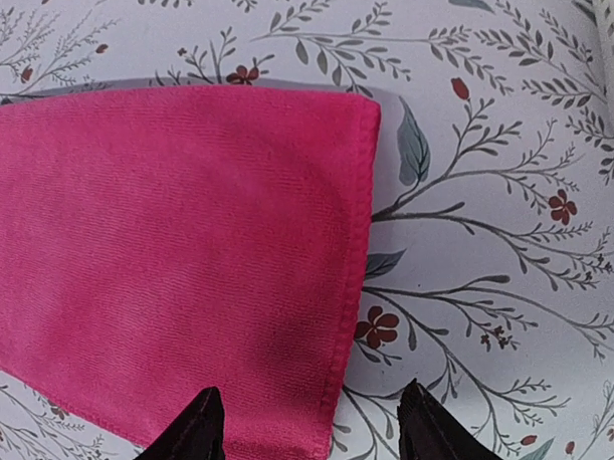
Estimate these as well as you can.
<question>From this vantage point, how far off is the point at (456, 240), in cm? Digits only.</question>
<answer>11.6</answer>
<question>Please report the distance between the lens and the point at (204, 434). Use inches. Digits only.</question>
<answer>3.0</answer>
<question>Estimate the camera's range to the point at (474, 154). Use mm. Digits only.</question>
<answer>116</answer>
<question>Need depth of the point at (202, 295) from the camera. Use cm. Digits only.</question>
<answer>11.6</answer>
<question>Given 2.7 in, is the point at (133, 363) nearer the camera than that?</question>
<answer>No</answer>
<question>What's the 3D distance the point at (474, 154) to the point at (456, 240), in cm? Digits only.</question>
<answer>3.3</answer>
